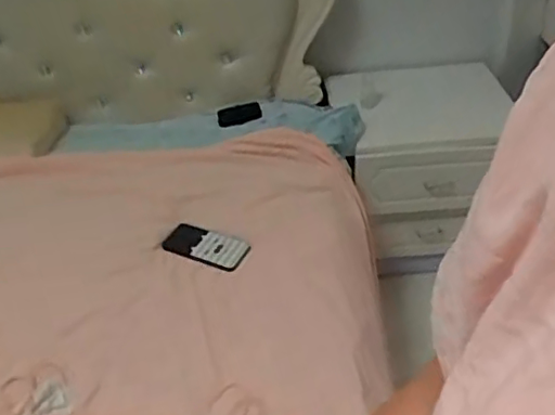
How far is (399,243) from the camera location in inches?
63.74

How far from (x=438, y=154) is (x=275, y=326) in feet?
2.03

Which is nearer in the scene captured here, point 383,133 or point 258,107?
point 258,107

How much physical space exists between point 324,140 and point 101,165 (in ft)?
1.47

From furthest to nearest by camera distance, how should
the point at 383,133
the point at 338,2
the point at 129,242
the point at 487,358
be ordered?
the point at 383,133
the point at 338,2
the point at 129,242
the point at 487,358

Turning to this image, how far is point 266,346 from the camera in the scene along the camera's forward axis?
101.2 centimetres

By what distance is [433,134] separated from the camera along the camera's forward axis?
5.439ft

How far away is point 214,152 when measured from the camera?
4.392 feet

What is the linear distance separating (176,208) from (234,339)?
0.32 metres

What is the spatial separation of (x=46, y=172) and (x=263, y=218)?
0.42 meters

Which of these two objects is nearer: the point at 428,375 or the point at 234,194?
the point at 428,375

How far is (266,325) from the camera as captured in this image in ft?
3.41

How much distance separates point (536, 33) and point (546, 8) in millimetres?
64

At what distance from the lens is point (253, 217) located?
3.900ft

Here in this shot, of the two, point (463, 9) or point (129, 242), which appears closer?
point (129, 242)

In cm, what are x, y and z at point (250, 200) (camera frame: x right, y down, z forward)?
(-4.9, -1.2, 120.2)

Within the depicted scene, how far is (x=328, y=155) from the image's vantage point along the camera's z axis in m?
1.35

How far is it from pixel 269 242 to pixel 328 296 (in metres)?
0.15

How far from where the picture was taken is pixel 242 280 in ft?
3.64

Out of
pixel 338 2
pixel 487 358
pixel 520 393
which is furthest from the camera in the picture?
pixel 338 2

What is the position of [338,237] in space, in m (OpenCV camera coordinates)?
(0.109, 0.054, 1.154)

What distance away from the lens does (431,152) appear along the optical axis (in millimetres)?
1439

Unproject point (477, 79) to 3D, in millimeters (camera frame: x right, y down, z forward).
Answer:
(509, -325, 1633)
